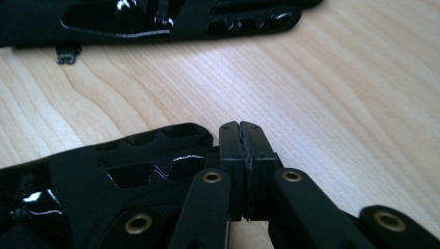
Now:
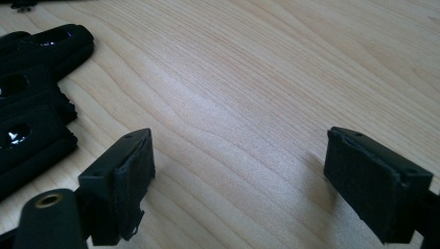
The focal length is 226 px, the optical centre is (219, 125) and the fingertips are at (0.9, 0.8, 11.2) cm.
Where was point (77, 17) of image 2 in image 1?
[116, 77]
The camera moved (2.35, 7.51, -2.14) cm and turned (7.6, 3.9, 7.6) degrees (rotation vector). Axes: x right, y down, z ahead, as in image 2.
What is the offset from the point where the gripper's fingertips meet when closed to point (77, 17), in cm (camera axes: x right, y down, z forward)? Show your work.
Match in image 1: (116, 77)
Lens distortion: small
With the camera's turn undone = (116, 77) rotated by (-7.6, -3.9, -7.6) degrees = (95, 122)
Parallax in y = 122 - 17 = 105 px
Pixels from centre = 122 - 125 = -3 px
Depth = (focal length * move down - pixels from centre * move ahead) / parallax = (226 * 7.51 - (-3) * (-2.14)) / 105 = (1697.26 - 6.42) / 105 = 1690.84 / 105 = 16.1 cm
Right of the camera = (x - centre x) * depth / focal length = (77 - 219) * 16.1 / 226 = -10.1 cm
Down from the camera = (y - centre y) * depth / focal length = (17 - 125) * 16.1 / 226 = -7.7 cm
From the fingertips = (right, down, depth) - fingertips = (-10.1, -7.7, 16.1) - (0.9, 0.8, 11.2) = (-11.0, -8.5, 4.9) cm
Would closing now pinch that exact spot? no
